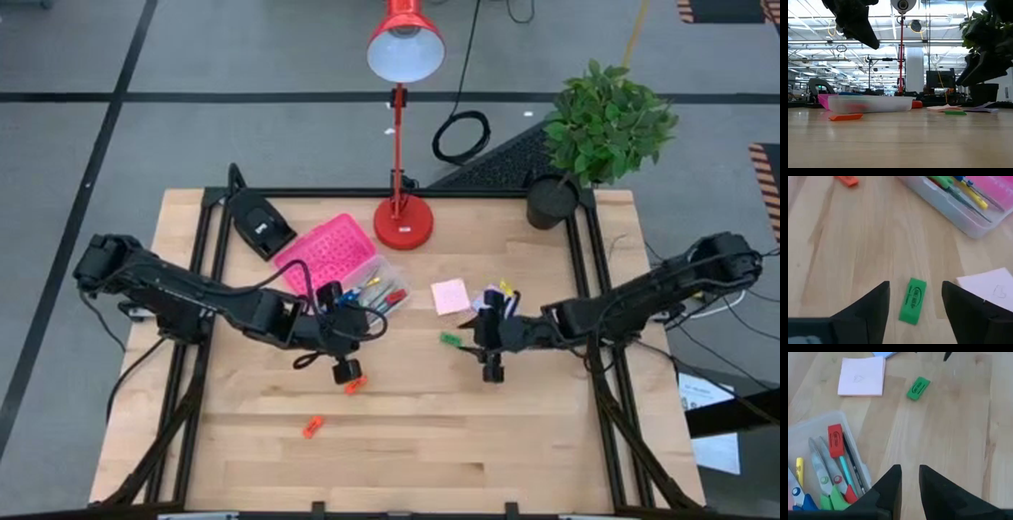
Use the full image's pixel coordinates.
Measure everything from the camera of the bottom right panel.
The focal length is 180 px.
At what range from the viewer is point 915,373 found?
0.326 m

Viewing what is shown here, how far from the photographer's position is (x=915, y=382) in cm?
31.0

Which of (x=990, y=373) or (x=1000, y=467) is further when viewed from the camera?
(x=990, y=373)

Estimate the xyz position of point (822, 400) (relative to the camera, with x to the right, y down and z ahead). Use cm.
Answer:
(-13.6, -6.1, 31.3)

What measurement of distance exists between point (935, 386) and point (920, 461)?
13.6 cm

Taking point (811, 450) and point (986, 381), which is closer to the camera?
point (811, 450)

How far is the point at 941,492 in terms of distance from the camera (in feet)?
0.231

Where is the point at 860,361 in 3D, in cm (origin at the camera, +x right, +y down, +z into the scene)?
(-7.1, -13.2, 32.6)

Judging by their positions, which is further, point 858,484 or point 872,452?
point 872,452

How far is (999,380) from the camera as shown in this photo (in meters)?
0.310

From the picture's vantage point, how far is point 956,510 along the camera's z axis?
58 mm

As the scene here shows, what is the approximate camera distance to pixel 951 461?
25.8 centimetres

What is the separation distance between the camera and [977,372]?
12.58 inches

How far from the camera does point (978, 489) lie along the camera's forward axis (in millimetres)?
240

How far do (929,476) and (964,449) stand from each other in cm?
19.2

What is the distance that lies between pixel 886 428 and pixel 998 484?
0.174 m
